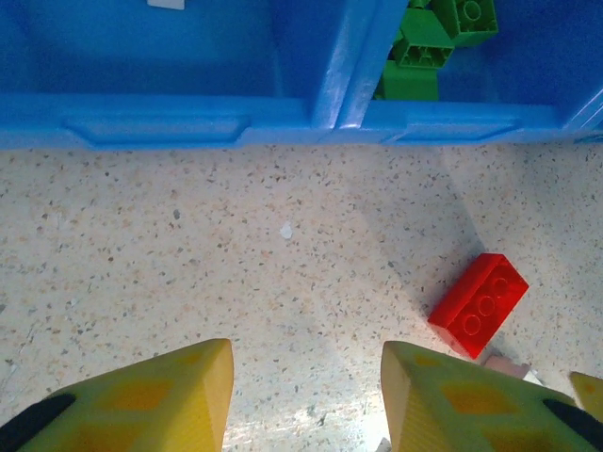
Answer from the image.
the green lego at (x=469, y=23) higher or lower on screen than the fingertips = higher
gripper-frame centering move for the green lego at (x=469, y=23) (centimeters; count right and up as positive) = (+10, +8)
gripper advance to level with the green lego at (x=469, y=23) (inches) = 8
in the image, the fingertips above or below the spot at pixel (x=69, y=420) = above
